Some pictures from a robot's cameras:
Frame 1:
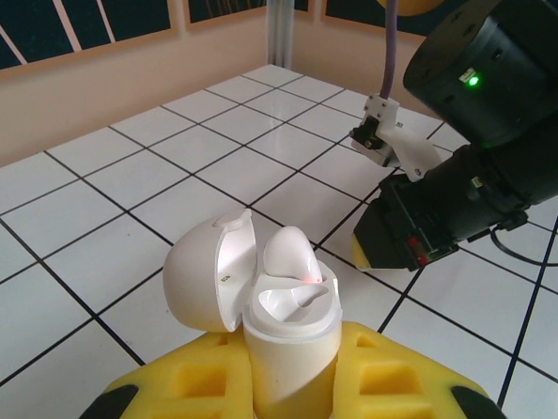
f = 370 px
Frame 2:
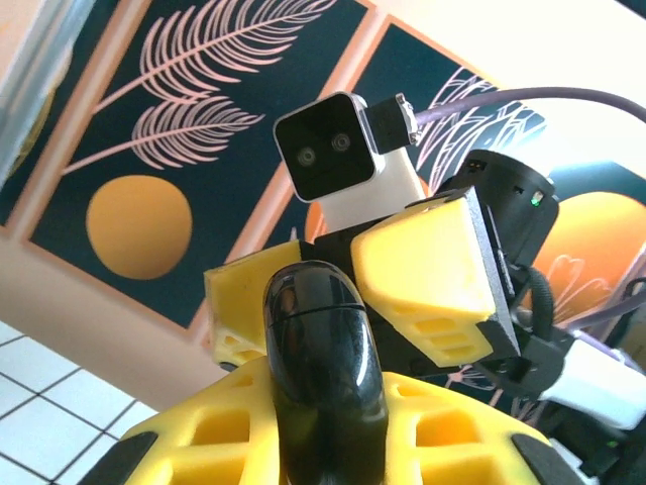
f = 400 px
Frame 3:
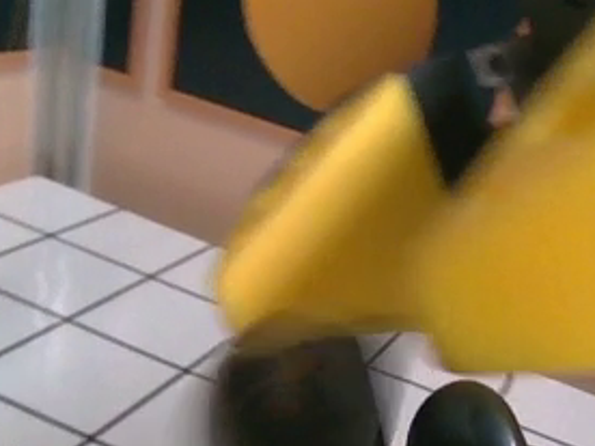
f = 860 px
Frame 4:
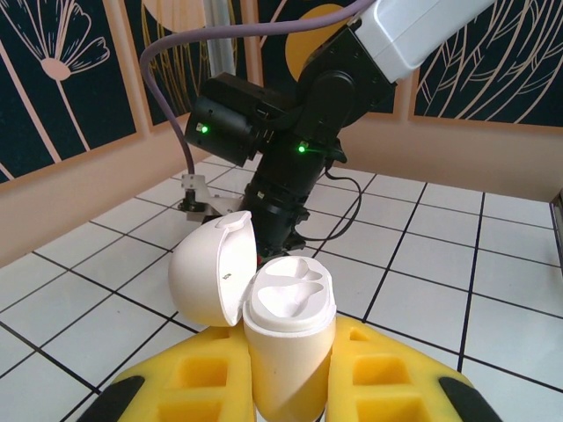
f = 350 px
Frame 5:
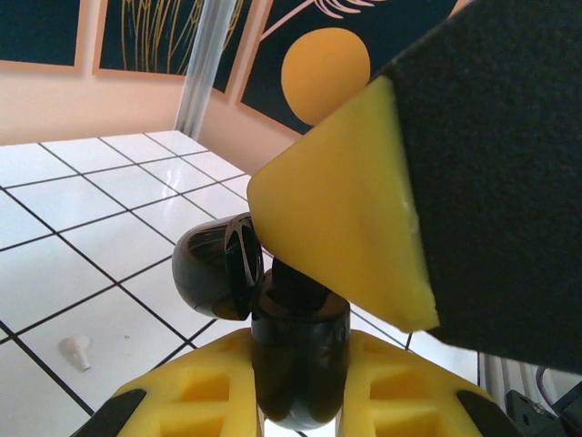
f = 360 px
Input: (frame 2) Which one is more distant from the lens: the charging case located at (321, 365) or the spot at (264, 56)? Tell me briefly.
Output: The farther one is the spot at (264, 56).
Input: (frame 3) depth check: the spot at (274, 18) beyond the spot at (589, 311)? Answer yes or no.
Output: Yes.
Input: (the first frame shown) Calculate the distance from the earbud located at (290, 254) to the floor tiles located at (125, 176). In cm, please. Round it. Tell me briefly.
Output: Somewhere around 44cm.
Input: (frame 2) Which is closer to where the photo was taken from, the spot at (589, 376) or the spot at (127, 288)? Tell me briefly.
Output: I'd say the spot at (589, 376).
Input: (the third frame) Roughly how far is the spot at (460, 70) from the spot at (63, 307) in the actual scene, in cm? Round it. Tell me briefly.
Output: About 52cm.
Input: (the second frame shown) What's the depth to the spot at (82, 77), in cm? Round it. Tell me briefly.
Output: Somewhere near 65cm.
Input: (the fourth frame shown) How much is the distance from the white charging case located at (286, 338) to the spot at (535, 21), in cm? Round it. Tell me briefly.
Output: Just about 71cm.
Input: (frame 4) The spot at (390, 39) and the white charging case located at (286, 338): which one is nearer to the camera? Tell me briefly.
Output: Should be the white charging case located at (286, 338).
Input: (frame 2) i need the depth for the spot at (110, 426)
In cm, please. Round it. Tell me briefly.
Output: 54cm from the camera.
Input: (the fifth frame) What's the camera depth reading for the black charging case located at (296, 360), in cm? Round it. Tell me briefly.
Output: Roughly 7cm.
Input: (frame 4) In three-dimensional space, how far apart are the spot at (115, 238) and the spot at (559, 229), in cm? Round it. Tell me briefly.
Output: It comes to 69cm.
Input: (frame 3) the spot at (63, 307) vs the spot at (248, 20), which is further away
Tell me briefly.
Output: The spot at (248, 20) is more distant.
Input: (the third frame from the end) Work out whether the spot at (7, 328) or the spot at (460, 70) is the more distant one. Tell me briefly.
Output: The more distant is the spot at (7, 328).
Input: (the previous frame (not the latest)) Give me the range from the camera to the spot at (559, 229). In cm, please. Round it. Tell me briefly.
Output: It's roughly 52cm from the lens.
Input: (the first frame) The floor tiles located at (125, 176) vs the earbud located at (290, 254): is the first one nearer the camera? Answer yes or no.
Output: No.
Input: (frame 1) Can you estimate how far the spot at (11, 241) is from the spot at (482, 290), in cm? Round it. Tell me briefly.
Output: It's about 48cm.
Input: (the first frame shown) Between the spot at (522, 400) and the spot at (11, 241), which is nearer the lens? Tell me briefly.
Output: That would be the spot at (522, 400).
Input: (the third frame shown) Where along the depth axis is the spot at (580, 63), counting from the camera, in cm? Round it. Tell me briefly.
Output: Estimated at 11cm.
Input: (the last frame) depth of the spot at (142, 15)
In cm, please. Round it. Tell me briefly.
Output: 59cm, roughly.
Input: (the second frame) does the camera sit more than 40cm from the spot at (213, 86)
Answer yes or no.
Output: Yes.
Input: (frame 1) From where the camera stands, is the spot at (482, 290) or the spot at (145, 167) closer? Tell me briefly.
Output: The spot at (482, 290) sits closer.
